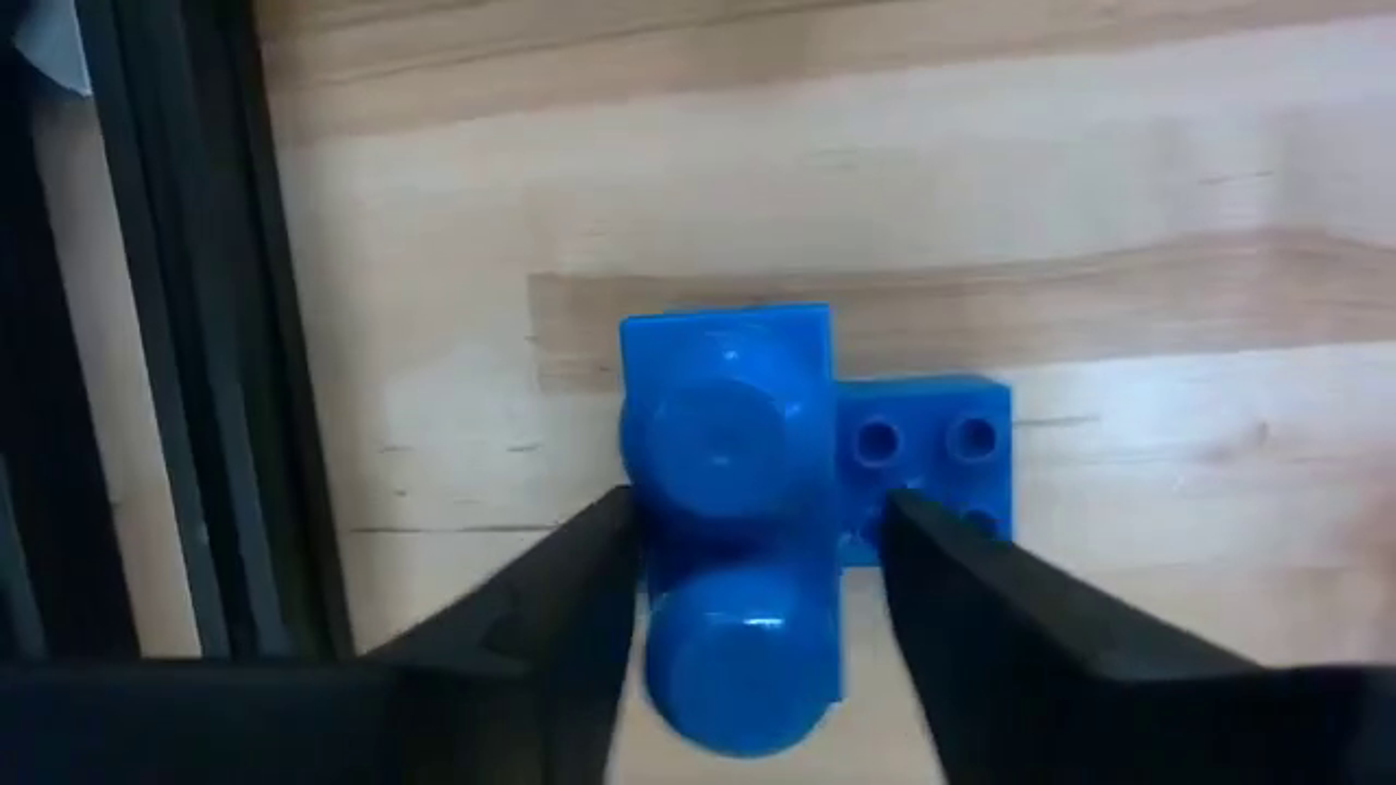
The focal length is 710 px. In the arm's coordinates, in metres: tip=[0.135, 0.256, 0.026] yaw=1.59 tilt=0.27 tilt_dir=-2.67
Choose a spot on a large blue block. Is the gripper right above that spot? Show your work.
Large blue block: pixel (731, 513)
Where the gripper would land: (767, 522)
Error right in the image ≈ -0.005 m
Error up in the image ≈ 0.006 m
Image right, in the arm's axes = (cos(yaw), sin(yaw)) = (cos(1.59), sin(1.59)) = (-0.019, 1.000)
Image up, in the arm's axes = (-sin(yaw), cos(yaw)) = (-1.000, -0.019)
Move = error right * image right + error up * image up = -0.005 * (-0.019, 1.000) + 0.006 * (-1.000, -0.019) = (-0.006, -0.005) m
New position = tip + move = (0.135, 0.256) + (-0.006, -0.005) = (0.129, 0.251) m
Distance to move = sqrt((-0.006)^2 + (-0.005)^2) = 0.008 m
Lined up (within 0.02 m)? 0.008 < 0.02, so yes
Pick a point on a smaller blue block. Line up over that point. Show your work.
Smaller blue block: pixel (928, 448)
Where the gripper would land: (767, 522)
Error right in the image ≈ 0.027 m
Error up in the image ≈ 0.009 m
Image right, in the arm's axes = (cos(yaw), sin(yaw)) = (cos(1.59), sin(1.59)) = (-0.019, 1.000)
Image up, in the arm's axes = (-sin(yaw), cos(yaw)) = (-1.000, -0.019)
Move = error right * image right + error up * image up = 0.027 * (-0.019, 1.000) + 0.009 * (-1.000, -0.019) = (-0.010, 0.027) m
New position = tip + move = (0.135, 0.256) + (-0.010, 0.027) = (0.125, 0.283) m
Distance to move = sqrt((-0.010)^2 + 0.027^2) = 0.029 m
Lined up before moving (within 0.02 m)? 0.029 >= 0.02, so no
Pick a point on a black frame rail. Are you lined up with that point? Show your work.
Black frame rail: pixel (197, 328)
Where the gripper would land: (767, 522)
Error right in the image ≈ -0.107 m
Error up in the image ≈ 0.031 m
Image right, in the arm's axes = (cos(yaw), sin(yaw)) = (cos(1.59), sin(1.59)) = (-0.019, 1.000)
Image up, in the arm's axes = (-sin(yaw), cos(yaw)) = (-1.000, -0.019)
Move = error right * image right + error up * image up = -0.107 * (-0.019, 1.000) + 0.031 * (-1.000, -0.019) = (-0.029, -0.108) m
New position = tip + move = (0.135, 0.256) + (-0.029, -0.108) = (0.106, 0.148) m
Distance to move = sqrt((-0.029)^2 + (-0.108)^2) = 0.112 m
Lined up (within 0.02 m)? 0.112 >= 0.02, so no
